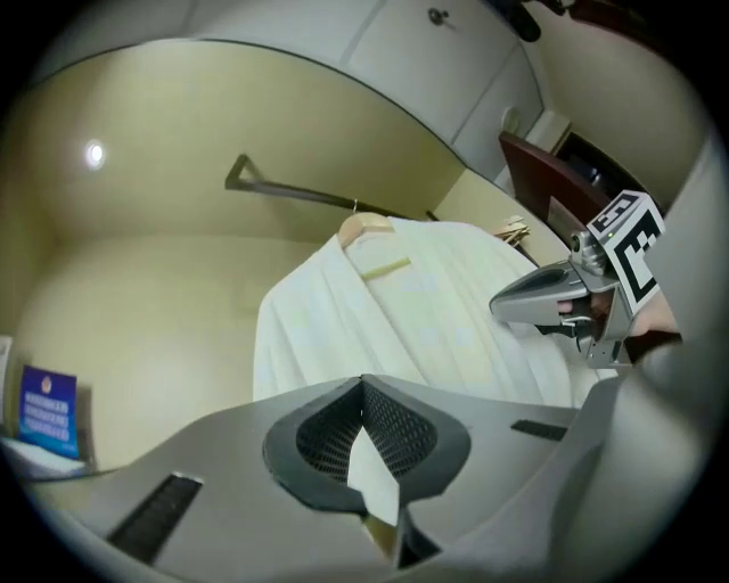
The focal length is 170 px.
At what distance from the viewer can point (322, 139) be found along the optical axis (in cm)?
41.2

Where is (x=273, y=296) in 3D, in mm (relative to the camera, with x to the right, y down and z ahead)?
(-158, 13, 288)

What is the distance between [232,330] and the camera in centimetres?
35.4

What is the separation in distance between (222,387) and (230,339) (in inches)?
4.40

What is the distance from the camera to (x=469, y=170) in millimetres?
588

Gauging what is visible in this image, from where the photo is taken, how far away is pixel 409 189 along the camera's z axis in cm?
68.2

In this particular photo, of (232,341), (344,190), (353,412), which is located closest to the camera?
(353,412)

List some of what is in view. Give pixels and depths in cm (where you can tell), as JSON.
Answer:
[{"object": "dark metal rail", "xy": [289, 194], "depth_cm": 33.5}, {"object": "light wooden hanger", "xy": [366, 226]}]

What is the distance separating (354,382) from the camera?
102 millimetres

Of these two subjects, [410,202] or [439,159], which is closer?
[439,159]

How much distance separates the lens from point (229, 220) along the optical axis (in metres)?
0.474

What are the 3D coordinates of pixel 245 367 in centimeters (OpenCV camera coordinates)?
(-26.0, 17.4, 32.1)

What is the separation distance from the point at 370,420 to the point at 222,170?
63.8 cm

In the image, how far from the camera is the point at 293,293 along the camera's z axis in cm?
28.5

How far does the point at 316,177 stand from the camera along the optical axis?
501mm

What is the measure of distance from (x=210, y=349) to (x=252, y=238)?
1.384ft

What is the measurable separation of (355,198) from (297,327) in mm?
566
